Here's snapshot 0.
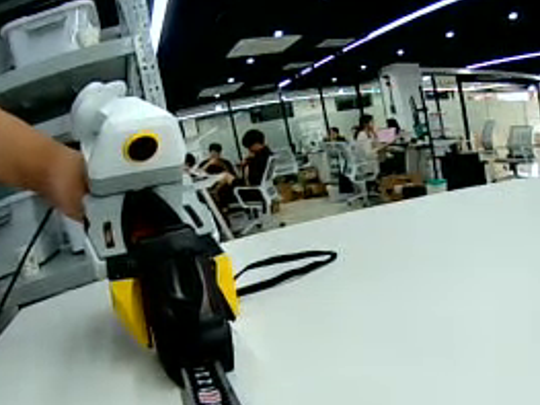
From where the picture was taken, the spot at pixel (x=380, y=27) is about 5.43 metres away.
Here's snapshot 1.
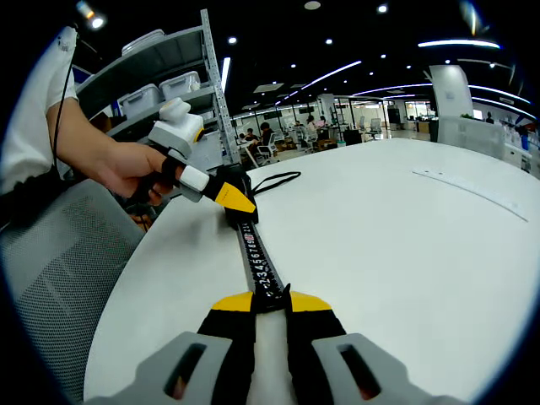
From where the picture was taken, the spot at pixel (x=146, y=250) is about 0.25 metres away.
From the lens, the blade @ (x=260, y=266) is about 0.15 metres away.
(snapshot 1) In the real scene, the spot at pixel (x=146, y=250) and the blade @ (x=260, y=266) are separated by 0.23 metres, point to point.
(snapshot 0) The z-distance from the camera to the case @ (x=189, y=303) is 0.23 metres.
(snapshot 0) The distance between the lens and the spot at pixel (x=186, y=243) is 0.25 metres.
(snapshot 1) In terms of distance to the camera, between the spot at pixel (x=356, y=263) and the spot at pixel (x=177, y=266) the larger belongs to the spot at pixel (x=177, y=266).
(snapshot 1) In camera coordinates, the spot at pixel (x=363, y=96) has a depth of 4.97 metres.
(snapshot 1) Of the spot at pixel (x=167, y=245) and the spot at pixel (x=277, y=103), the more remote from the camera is the spot at pixel (x=277, y=103).
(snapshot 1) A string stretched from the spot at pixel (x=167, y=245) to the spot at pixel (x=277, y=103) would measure 6.28 metres.
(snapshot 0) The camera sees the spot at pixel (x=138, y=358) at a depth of 0.28 metres.
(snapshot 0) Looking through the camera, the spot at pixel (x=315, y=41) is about 5.70 metres away.
